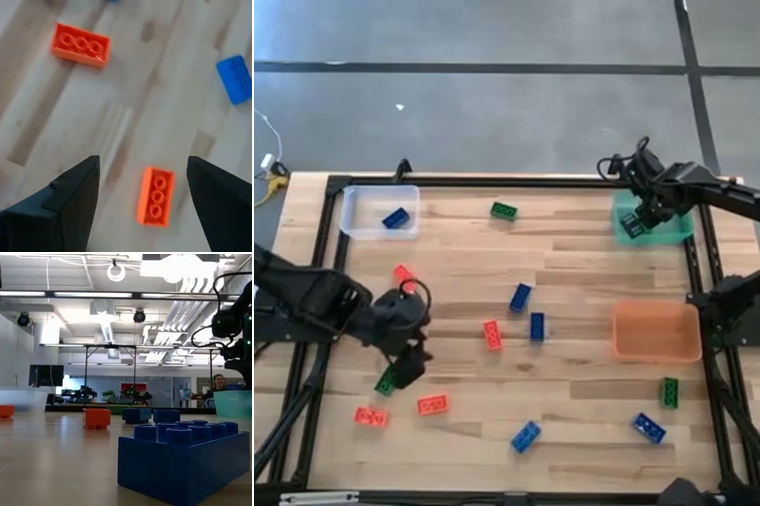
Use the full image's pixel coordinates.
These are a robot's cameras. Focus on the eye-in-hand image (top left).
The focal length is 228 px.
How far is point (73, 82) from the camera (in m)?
0.268
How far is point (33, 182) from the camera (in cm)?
24.2
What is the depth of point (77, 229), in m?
0.071
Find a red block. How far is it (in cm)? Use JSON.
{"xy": [154, 196], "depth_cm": 27.2}
